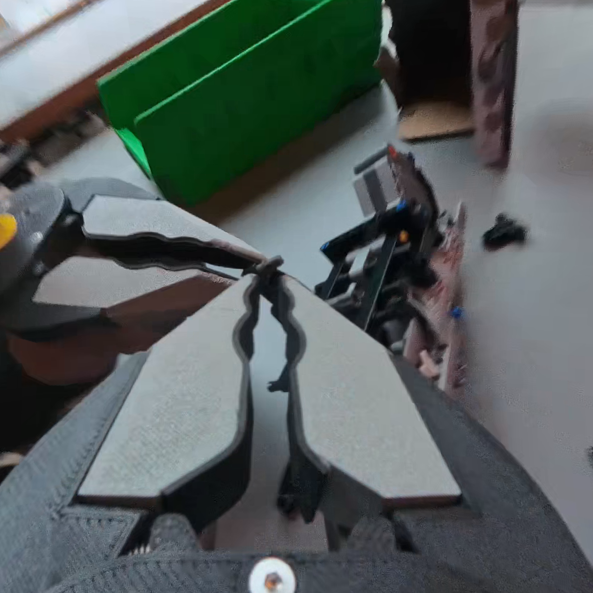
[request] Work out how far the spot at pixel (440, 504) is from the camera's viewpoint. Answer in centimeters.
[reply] 6.4 cm.
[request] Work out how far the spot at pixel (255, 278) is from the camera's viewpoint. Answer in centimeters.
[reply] 12.8 cm.
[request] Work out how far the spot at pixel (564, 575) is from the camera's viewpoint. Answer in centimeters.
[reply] 5.5 cm.
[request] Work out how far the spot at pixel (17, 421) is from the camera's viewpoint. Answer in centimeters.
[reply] 27.8 cm.
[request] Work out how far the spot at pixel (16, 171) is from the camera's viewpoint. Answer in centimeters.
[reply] 92.4 cm.
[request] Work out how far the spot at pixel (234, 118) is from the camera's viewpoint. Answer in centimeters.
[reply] 39.0 cm.
